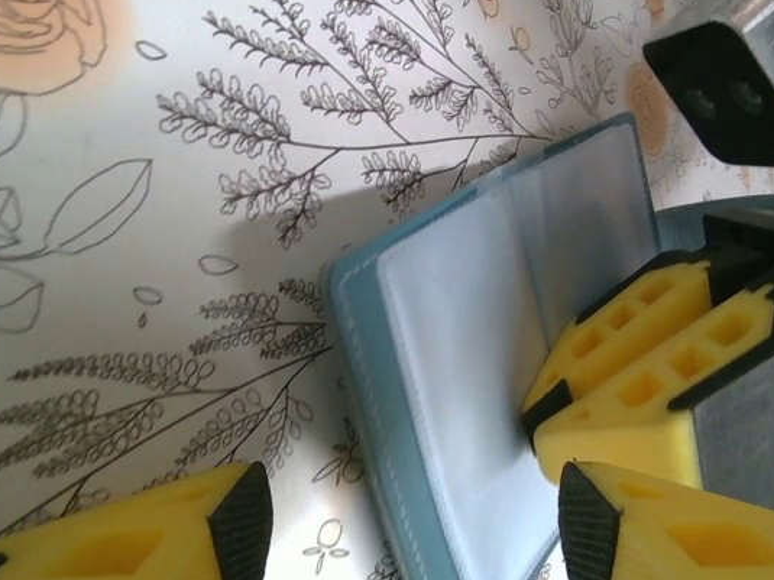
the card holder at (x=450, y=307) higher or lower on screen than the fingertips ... higher
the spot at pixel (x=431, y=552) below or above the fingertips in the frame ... below
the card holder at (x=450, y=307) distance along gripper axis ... 5 cm
